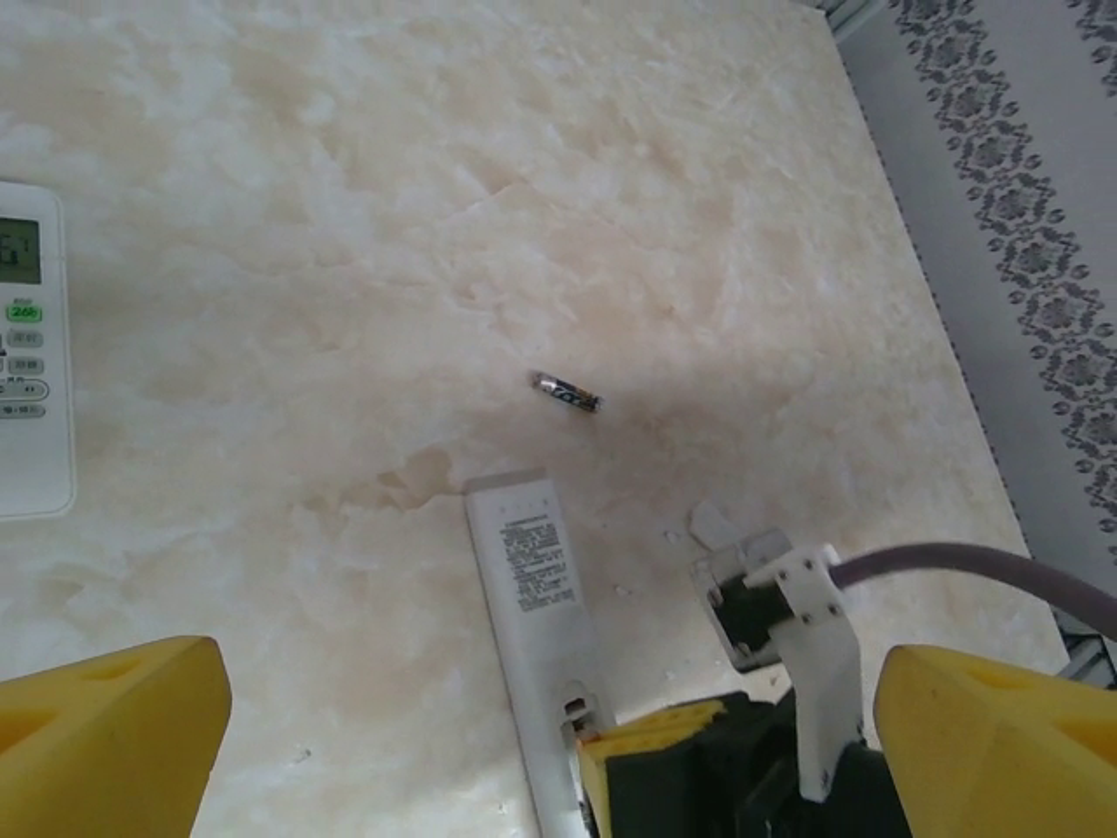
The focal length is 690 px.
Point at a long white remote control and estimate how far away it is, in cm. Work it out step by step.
Position in the image: (37, 405)
Edge pixels: (38, 187), (38, 515)
Size in the image = 515 - 187 = 328 px
True size ≈ 12.8 cm
Distance from the camera = focal length * true size / size in the image = 690 * 12.8 / 328 = 26.9 cm
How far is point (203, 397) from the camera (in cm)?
29.1
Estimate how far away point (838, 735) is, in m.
0.21
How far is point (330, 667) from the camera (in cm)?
28.7
